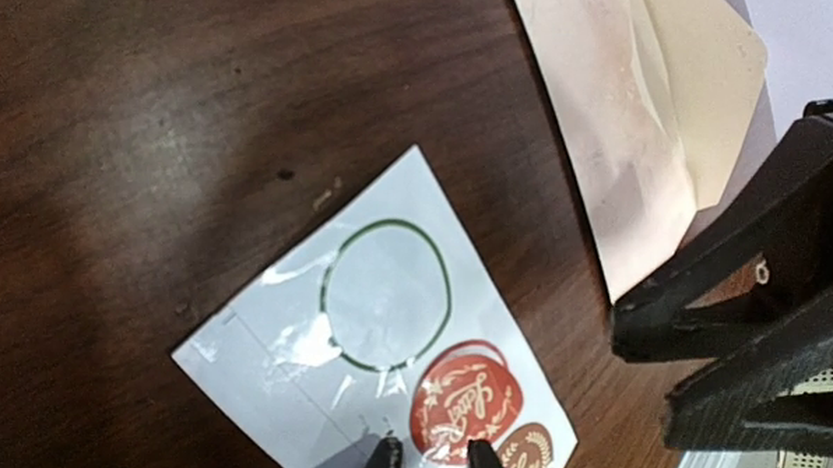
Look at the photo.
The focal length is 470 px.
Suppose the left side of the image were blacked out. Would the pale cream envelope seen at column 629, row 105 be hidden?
no
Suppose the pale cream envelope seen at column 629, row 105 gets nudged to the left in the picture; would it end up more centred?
yes
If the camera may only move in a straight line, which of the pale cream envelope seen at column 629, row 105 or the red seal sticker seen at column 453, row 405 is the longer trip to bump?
the pale cream envelope
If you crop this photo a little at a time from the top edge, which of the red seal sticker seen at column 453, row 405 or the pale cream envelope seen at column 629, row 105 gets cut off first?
the pale cream envelope
